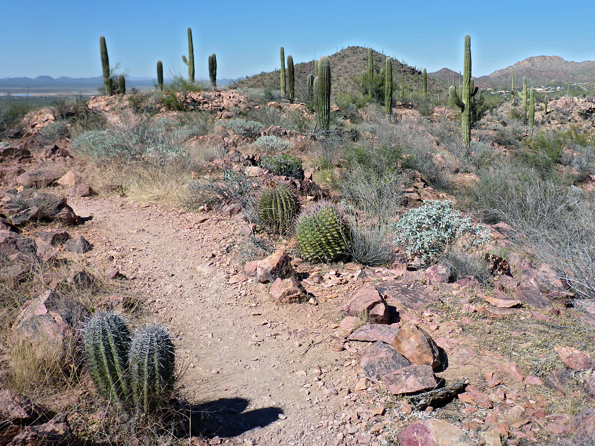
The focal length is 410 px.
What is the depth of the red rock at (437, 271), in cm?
501.6
